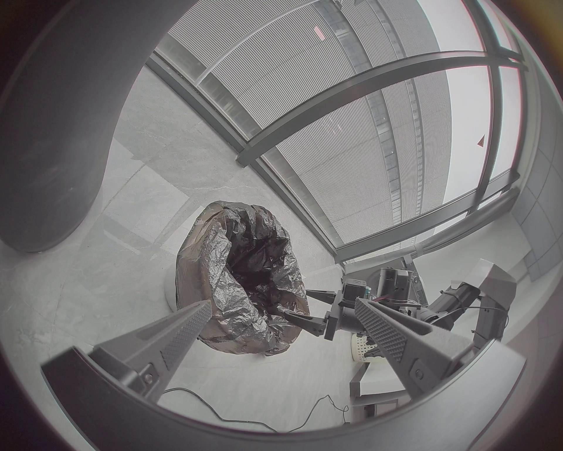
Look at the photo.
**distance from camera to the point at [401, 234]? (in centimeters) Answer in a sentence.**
The z-distance from the camera to the point at [401, 234] is 132 cm.

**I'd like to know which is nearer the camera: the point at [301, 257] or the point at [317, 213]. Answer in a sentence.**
Between the point at [301, 257] and the point at [317, 213], the one closer to the camera is the point at [301, 257].

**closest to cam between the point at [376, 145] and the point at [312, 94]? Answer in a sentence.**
Of the point at [376, 145] and the point at [312, 94], nearest the camera position is the point at [312, 94].

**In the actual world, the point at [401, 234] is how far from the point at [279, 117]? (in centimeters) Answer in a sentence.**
Going straight from the point at [401, 234] to the point at [279, 117] covers 154 cm.

